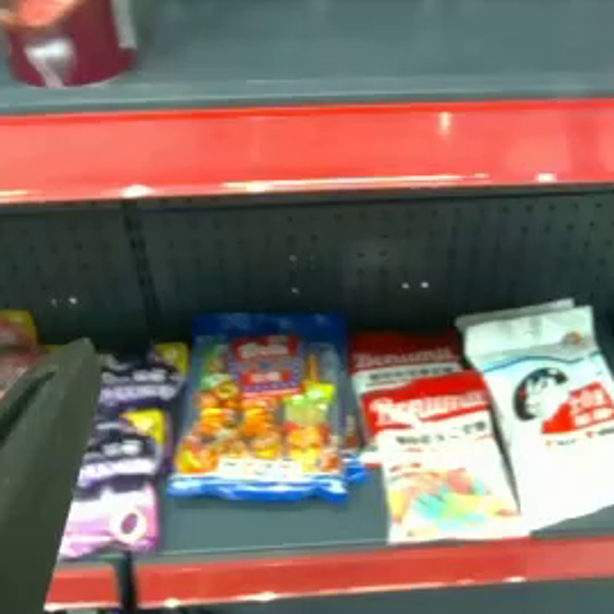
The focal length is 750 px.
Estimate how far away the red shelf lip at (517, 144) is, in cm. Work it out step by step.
Real size ≈ 3.8 cm
Edge pixels: (516, 101), (519, 183)
Size in the image = √((519 − 516)² + (183 − 101)²) = 82 px
Distance from the camera = focal length × real size / size in the image = 750 × 3.8 / 82 = 34.8 cm
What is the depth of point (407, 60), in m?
0.384
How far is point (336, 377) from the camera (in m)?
0.749
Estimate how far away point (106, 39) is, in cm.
35.7
